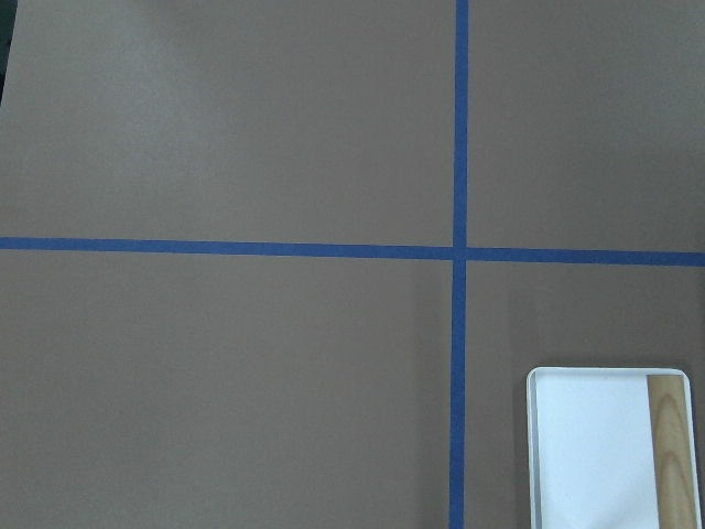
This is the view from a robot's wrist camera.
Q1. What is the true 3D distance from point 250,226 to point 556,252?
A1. 232 millimetres

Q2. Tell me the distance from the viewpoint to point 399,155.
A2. 400 millimetres

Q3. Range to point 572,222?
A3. 377 millimetres

